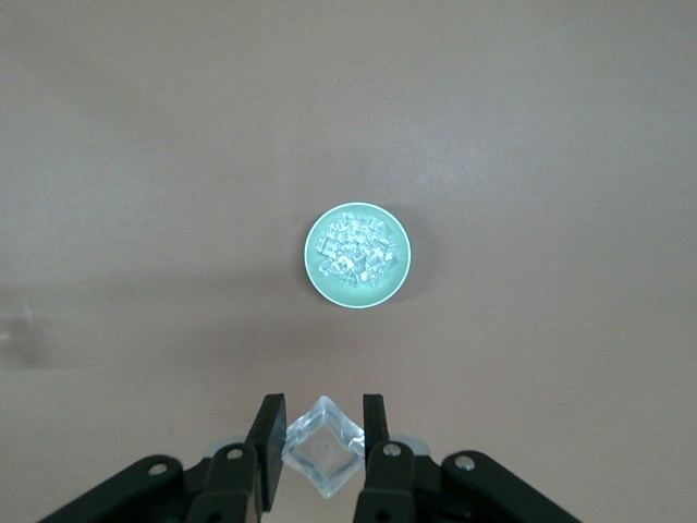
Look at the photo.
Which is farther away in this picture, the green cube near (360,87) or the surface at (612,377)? green cube not found
Point to an ice cube, then give the depth in inches. (322,447), 6.9 inches
The surface at (210,328) is how far from the camera in inches? Leave out the unit. 24.0
Let me know the depth of the surface at (214,22). (in inches) Leave out the unit. 21.8
